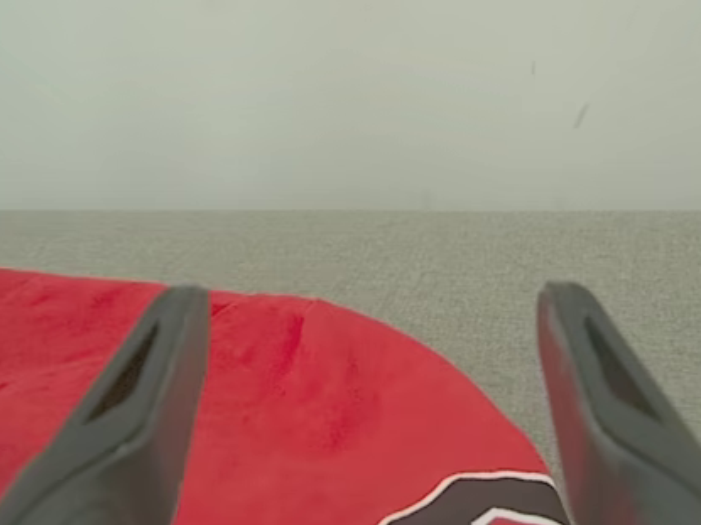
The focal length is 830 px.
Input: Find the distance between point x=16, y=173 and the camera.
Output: ~73.5 centimetres
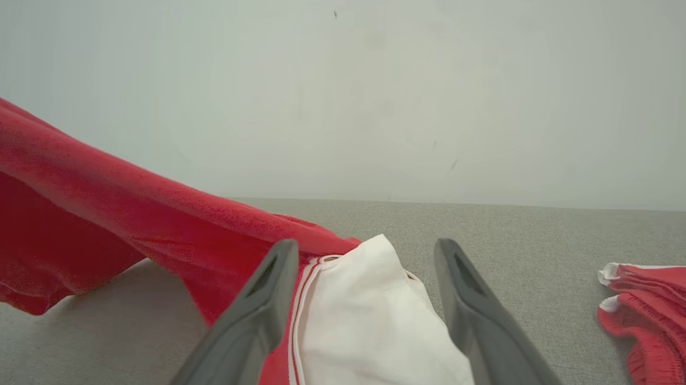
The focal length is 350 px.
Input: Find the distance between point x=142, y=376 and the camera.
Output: ~25.0 centimetres
